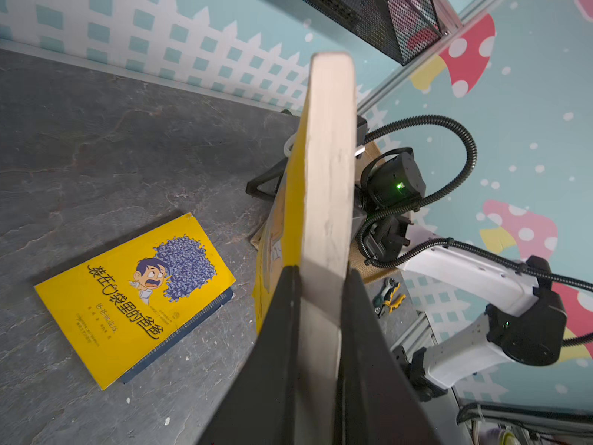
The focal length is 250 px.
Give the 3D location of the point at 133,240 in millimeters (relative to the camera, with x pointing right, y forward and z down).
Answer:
(-266, 407, 27)

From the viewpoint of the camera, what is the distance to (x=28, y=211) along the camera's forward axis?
34.9 cm

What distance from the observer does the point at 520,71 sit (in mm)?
626

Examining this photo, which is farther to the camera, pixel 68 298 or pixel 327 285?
pixel 68 298

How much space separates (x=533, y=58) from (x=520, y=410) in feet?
2.99

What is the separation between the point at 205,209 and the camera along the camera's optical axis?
0.53m

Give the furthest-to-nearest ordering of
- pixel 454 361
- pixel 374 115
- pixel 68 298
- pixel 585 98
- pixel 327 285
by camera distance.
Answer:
pixel 374 115
pixel 585 98
pixel 454 361
pixel 68 298
pixel 327 285

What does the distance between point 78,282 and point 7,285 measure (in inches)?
2.61

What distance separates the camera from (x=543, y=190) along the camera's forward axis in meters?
0.63

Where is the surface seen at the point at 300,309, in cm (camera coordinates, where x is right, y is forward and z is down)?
(0.1, 7.8, 2.5)

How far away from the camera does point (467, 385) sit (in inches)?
32.35

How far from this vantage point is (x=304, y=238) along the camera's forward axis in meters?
0.09

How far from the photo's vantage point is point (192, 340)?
0.42 metres

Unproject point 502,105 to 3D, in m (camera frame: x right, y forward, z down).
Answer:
(0.557, 0.660, -0.297)

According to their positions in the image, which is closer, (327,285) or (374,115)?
(327,285)

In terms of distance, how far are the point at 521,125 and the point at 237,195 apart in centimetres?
75.6

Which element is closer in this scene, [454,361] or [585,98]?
[454,361]

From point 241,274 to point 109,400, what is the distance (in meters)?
0.26

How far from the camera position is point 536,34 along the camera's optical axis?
0.60 meters

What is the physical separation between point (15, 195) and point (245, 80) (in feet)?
1.57

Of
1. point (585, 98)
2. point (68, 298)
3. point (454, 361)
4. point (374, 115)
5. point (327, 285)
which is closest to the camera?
point (327, 285)

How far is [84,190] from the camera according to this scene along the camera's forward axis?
406 millimetres

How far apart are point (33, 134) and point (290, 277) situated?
50.8 centimetres
